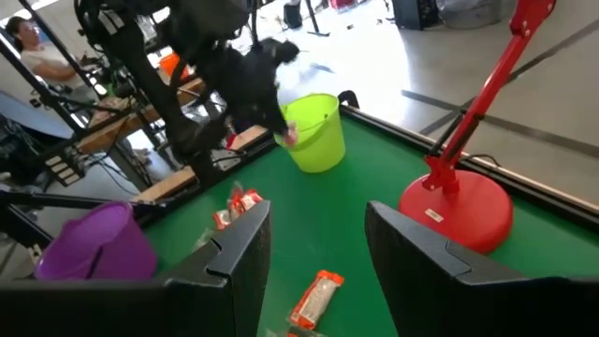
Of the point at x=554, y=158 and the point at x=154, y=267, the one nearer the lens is the point at x=154, y=267.
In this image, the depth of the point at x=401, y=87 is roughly 8.3ft.
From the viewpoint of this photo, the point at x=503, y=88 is 6.6ft away.
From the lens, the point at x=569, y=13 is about 8.0ft away.
